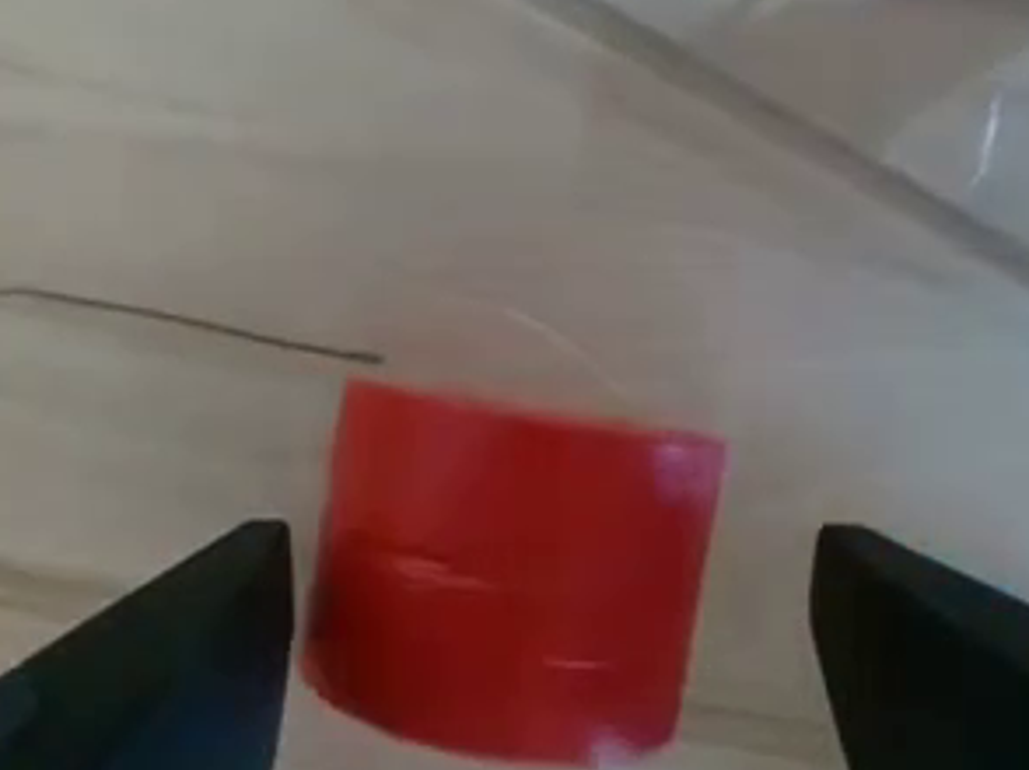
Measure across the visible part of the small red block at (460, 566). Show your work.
Physical size ~ 3.6 cm
Edge pixels: (312, 539), (694, 610)
Size in the image = sqrt((694 - 312)**2 + (610 - 539)**2) = 389 px
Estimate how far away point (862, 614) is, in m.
0.09
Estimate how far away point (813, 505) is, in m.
0.12
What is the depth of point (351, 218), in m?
0.11
